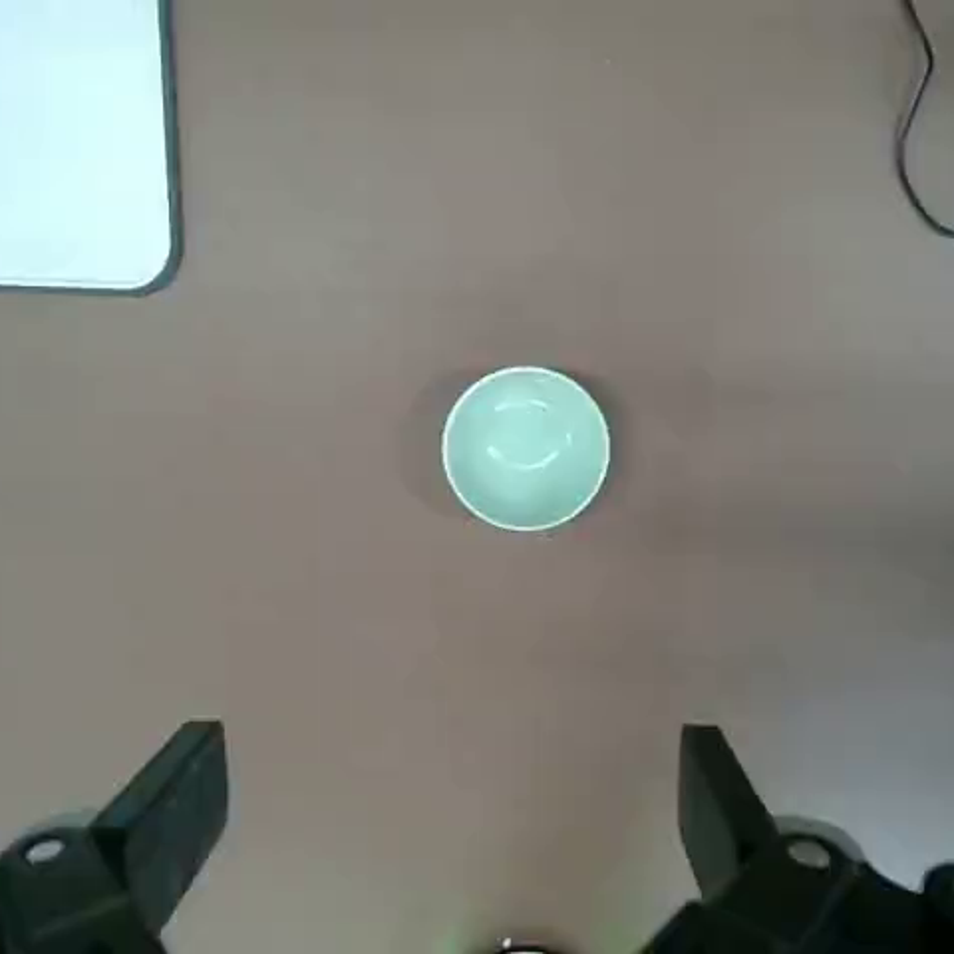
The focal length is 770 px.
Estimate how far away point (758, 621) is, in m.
0.634
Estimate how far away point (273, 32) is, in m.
0.552
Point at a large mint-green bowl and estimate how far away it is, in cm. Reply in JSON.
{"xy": [523, 436], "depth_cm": 58.9}
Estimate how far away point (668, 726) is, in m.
0.658
